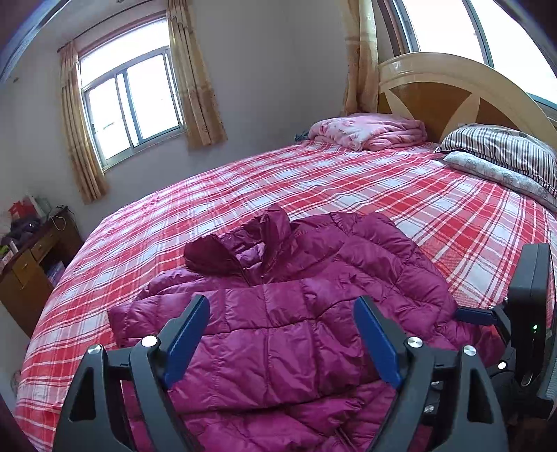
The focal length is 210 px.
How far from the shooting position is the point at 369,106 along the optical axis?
115.2 centimetres

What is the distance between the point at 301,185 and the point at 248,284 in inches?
15.34

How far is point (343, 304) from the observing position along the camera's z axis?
209mm

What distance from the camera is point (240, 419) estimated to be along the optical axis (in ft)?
0.44

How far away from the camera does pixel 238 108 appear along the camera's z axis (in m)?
1.70

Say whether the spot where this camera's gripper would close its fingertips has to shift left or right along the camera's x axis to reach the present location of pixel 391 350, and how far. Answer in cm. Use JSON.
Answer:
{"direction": "right", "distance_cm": 4.3}

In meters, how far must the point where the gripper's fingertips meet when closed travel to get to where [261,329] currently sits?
0.10

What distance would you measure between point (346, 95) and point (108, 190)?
7.230ft

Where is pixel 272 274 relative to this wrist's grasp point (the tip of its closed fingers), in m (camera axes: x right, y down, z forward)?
(-0.012, 0.016, 0.169)

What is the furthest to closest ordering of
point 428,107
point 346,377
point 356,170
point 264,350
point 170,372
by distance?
point 428,107, point 356,170, point 264,350, point 346,377, point 170,372

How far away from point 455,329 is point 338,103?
2.10 meters

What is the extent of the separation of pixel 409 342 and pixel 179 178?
2.10 m

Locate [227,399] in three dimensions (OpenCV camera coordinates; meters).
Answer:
(-0.046, 0.137, 0.140)

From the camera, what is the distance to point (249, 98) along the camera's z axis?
5.530ft

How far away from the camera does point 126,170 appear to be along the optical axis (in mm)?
1551

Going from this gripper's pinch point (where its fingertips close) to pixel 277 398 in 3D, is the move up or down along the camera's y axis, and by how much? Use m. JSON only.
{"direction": "down", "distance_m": 0.094}

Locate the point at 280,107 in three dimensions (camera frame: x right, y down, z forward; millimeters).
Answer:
(-9, -1295, 1818)

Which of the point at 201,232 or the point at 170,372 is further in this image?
the point at 201,232

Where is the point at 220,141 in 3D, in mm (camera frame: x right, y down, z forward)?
(-543, -881, 1742)

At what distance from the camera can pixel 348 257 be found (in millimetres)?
267

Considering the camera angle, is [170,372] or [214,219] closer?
[170,372]

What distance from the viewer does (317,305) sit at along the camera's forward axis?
0.708 ft

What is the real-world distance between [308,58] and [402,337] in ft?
8.04

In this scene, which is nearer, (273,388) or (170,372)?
(170,372)

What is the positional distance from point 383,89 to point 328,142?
0.59 metres

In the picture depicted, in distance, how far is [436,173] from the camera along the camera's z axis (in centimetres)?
51.7

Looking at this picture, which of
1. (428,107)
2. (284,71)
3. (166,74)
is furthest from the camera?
(284,71)
